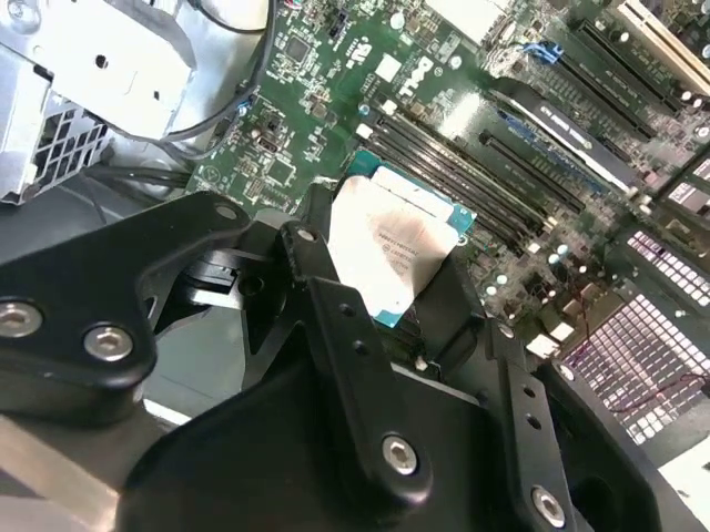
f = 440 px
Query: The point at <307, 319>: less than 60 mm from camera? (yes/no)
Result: No.
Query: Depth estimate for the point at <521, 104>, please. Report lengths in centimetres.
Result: 22.1 cm.
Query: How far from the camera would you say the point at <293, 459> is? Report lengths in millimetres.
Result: 64 mm.
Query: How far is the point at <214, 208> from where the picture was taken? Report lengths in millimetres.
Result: 106 mm.
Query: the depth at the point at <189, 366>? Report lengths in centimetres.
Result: 38.9 cm.
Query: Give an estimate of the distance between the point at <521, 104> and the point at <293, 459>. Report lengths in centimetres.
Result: 21.3 cm.
